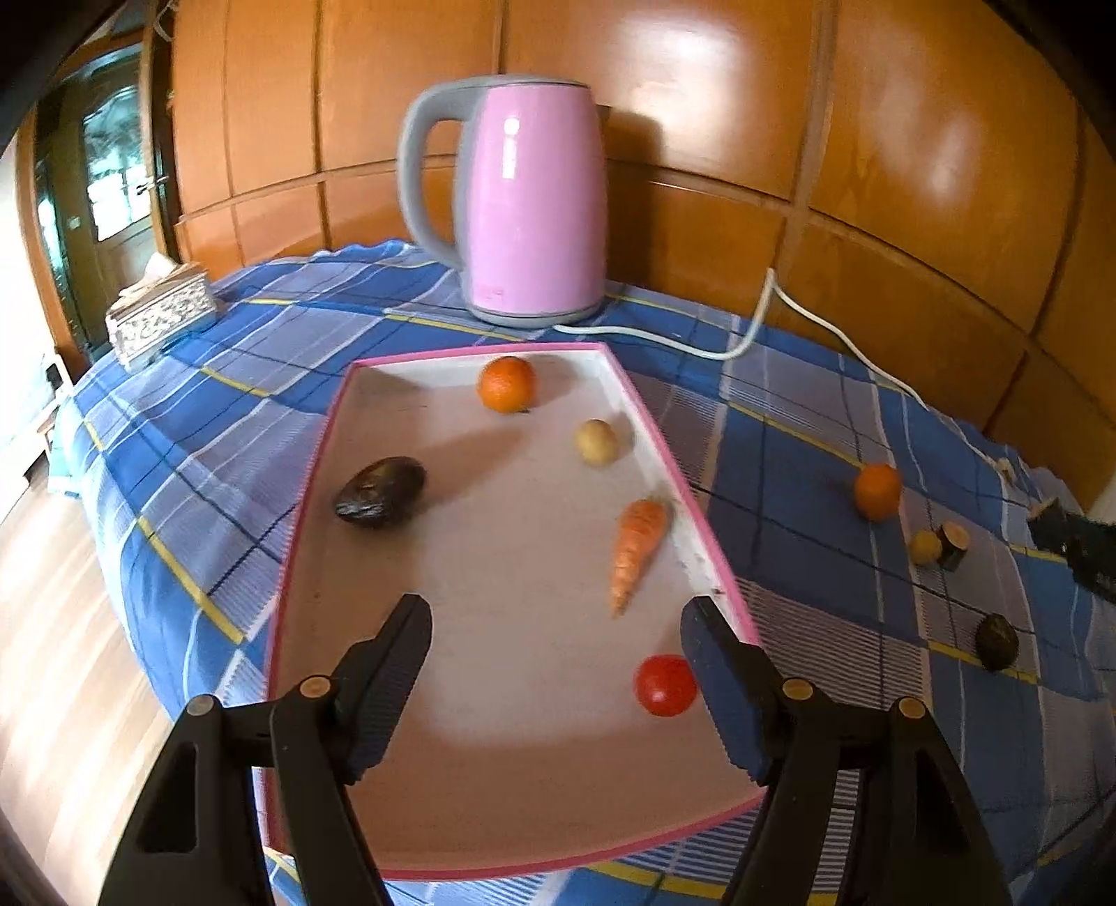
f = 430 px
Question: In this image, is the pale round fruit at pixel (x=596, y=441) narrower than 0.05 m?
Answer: yes

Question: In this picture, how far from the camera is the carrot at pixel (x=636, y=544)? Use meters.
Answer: 0.194 m, roughly.

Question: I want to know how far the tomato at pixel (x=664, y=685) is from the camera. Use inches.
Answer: Estimated at 5.5 in.

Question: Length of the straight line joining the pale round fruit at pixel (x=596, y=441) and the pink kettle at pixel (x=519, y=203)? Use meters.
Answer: About 0.226 m, straight-line.

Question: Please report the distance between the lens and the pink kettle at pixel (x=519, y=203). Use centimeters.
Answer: Approximately 30.2 cm.

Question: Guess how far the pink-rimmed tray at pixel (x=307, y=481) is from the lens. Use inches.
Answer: I'd estimate 7.6 in.

